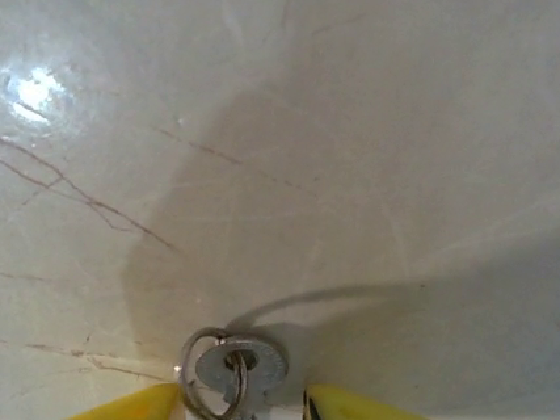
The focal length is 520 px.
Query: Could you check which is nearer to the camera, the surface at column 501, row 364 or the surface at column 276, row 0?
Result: surface at column 276, row 0
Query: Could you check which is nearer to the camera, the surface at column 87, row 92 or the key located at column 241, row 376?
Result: surface at column 87, row 92
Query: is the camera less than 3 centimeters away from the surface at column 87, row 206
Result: no
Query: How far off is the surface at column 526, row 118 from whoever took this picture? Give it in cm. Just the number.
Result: 6.7
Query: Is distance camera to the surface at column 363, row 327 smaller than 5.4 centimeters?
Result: no
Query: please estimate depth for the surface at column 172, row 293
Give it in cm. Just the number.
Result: 8.2
